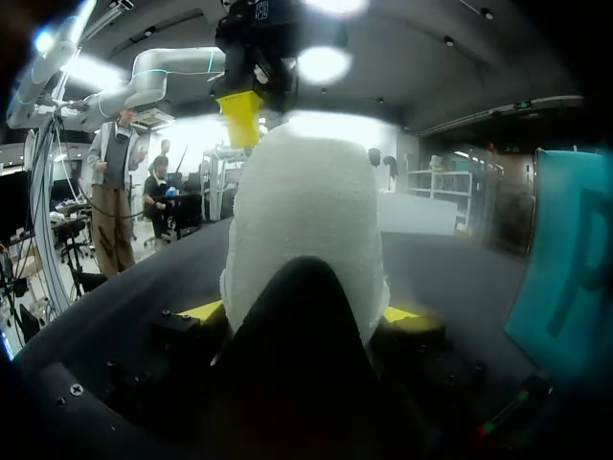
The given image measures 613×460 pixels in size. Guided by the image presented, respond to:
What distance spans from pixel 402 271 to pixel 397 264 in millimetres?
27

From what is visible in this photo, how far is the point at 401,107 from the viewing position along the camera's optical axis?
3.769 m

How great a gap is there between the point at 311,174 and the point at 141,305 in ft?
0.586

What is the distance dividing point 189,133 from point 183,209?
2571 millimetres

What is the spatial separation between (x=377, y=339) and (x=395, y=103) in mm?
5232

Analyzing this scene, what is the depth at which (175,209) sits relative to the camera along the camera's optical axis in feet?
6.626

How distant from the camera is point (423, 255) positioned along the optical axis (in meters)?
0.302

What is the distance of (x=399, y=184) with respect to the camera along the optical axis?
451.2 centimetres

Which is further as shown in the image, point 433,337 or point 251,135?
point 251,135

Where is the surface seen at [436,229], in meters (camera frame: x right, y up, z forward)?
(0.380, 0.008, 0.470)

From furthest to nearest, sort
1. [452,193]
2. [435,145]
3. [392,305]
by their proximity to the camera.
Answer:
[435,145]
[452,193]
[392,305]

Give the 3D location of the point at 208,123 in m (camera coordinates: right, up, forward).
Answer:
(-1.946, 2.331, 3.544)

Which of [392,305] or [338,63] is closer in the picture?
[392,305]

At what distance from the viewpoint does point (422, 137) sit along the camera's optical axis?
4042 mm

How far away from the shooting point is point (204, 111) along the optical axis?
348.6 cm

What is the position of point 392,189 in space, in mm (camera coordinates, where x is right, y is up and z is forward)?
(2250, 1052, 4479)

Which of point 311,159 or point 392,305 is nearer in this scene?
point 311,159

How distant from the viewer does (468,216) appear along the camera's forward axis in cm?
250.3

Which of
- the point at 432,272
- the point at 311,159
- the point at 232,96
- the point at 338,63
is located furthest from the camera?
the point at 338,63

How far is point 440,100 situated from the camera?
2.660 metres

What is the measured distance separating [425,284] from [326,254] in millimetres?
204

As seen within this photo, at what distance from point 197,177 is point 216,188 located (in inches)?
16.96

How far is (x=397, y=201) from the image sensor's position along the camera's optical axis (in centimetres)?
45.3
